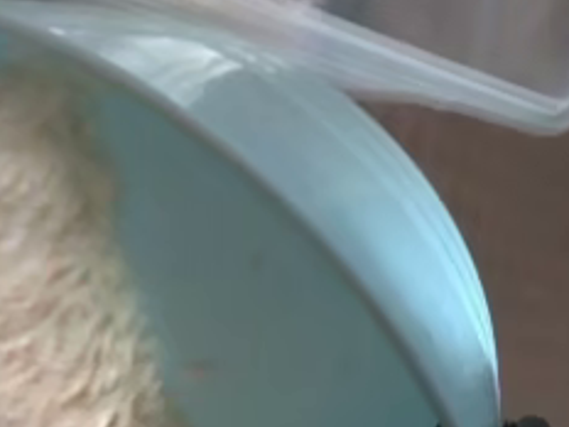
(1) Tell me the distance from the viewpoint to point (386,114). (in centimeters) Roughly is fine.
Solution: 30 centimeters.
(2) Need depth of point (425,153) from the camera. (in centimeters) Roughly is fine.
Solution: 33 centimeters.
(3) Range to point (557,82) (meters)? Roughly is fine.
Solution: 0.21 meters.
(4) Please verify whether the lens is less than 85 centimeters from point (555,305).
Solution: Yes.
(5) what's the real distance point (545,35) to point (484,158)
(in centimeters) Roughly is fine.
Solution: 15 centimeters.
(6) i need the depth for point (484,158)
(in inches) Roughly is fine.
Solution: 14 inches.
